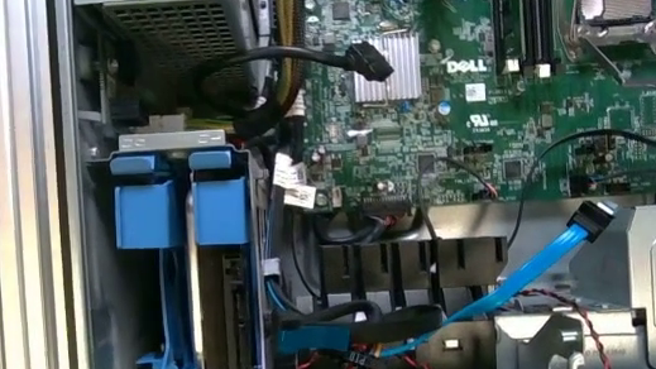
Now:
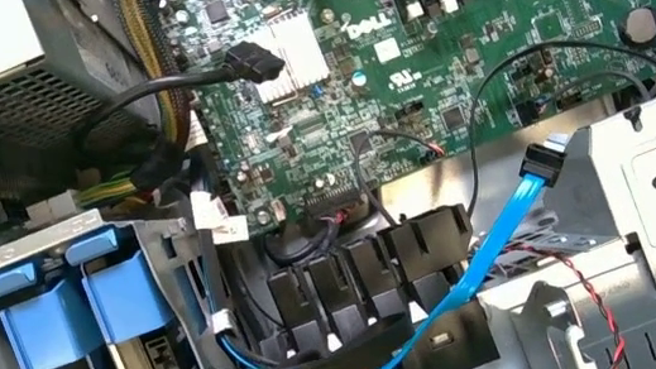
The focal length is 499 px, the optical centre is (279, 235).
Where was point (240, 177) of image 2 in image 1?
[314, 157]
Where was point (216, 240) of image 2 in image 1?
[286, 200]
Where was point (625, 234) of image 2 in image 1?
[635, 307]
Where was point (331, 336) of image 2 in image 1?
[360, 311]
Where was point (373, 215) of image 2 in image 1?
[415, 230]
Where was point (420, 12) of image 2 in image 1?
[516, 68]
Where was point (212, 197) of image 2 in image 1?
[294, 163]
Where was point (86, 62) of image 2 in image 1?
[242, 12]
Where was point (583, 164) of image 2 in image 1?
[618, 238]
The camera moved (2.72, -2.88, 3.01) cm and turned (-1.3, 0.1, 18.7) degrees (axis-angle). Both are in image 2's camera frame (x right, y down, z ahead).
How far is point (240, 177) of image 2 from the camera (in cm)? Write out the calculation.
Match in image 1: (314, 157)
Lens distortion: small
Corrected for the turn = (314, 157) rotated by (1.3, -0.1, -18.7) degrees = (284, 139)
Disparity in x = 284 - 240 = 44 px
Pixels from centre = 284 - 279 = 5 px
Depth = (focal length · move right - pixels from centre · move ahead) / disparity = (499 · 2.72 - 5 · 3.01) / 44 = (1357.28 - 15.05) / 44 = 1342.23 / 44 = 30.5 cm
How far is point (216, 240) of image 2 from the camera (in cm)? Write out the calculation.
Match in image 1: (286, 200)
Lens distortion: small
Corrected for the turn = (286, 200) rotated by (1.3, -0.1, -18.7) degrees = (272, 189)
Disparity in x = 272 - 216 = 56 px
Pixels from centre = 272 - 279 = -7 px
Depth = (focal length · move right - pixels from centre · move ahead) / disparity = (499 · 2.72 - (-7) · 3.01) / 56 = (1357.28 - (-21.07)) / 56 = 1378.35 / 56 = 24.6 cm
